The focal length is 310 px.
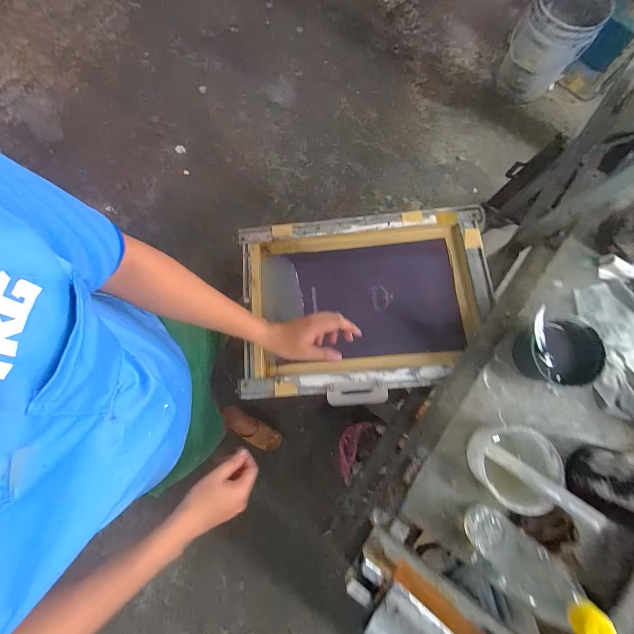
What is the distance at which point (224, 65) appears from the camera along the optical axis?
1647 mm

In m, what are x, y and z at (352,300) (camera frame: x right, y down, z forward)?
(0.082, -0.039, 0.713)

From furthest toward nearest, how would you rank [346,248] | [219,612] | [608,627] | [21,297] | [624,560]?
[219,612]
[346,248]
[624,560]
[608,627]
[21,297]

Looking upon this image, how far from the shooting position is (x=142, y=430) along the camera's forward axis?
0.328m

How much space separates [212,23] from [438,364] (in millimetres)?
2082

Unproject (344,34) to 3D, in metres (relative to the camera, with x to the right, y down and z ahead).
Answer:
(0.145, -1.496, 1.637)

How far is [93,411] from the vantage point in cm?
26.7

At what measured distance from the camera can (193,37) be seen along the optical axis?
1.623 meters

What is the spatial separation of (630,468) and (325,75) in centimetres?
191.9

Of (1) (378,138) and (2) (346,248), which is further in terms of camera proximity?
(1) (378,138)

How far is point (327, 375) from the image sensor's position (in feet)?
2.144

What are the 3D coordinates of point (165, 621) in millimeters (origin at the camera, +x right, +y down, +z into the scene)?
(-575, 1156, 1171)

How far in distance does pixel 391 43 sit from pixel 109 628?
288.9 cm

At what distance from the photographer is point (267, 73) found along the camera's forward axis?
162.5cm

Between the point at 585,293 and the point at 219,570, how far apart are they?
4.812 ft

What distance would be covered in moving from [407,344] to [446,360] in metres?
0.083

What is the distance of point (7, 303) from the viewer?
18.9 centimetres

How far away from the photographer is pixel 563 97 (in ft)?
4.577

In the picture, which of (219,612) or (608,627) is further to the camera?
(219,612)

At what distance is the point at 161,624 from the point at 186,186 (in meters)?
1.860

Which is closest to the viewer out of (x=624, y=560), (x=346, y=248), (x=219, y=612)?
(x=624, y=560)

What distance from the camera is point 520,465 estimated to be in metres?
0.470

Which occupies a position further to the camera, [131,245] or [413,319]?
[413,319]
